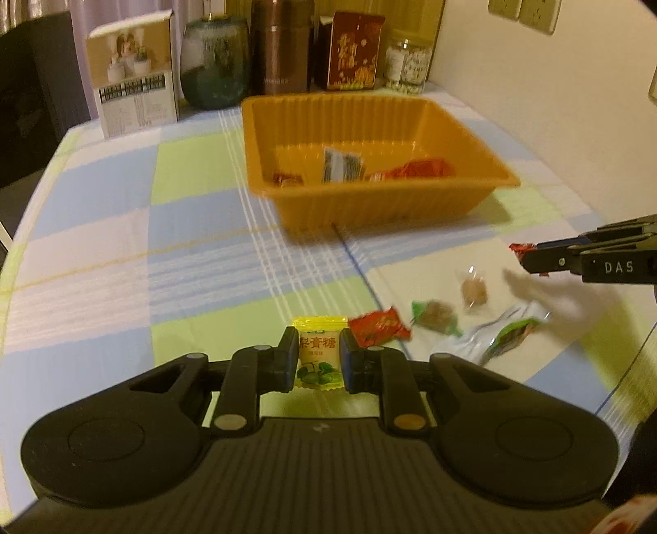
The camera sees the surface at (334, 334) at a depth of 15.1 centimetres.
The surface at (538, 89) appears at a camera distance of 40.9 centimetres.
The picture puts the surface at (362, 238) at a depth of 28.5 centimetres.
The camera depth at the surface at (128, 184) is 31.5 centimetres.
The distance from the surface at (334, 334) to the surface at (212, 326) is 10.8 centimetres.
